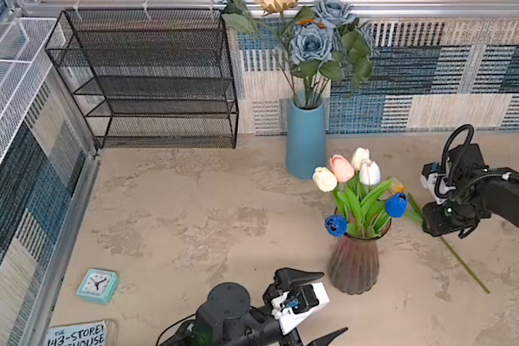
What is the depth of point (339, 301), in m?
0.941
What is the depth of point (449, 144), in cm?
96.3
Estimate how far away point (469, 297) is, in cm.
95.8
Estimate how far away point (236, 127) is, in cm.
115.0
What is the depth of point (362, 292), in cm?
94.1
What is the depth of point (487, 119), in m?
1.269
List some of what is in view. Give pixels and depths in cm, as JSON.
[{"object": "blue tulip stem", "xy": [337, 226], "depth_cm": 71.4}, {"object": "red ribbed glass vase", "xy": [354, 264], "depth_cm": 98.6}, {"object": "pink tulip stem", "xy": [343, 167], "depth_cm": 77.1}, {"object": "black wire shelf rack", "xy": [142, 77], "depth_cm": 113.0}]
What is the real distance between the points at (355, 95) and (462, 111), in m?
0.300
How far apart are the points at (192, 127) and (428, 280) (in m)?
0.716
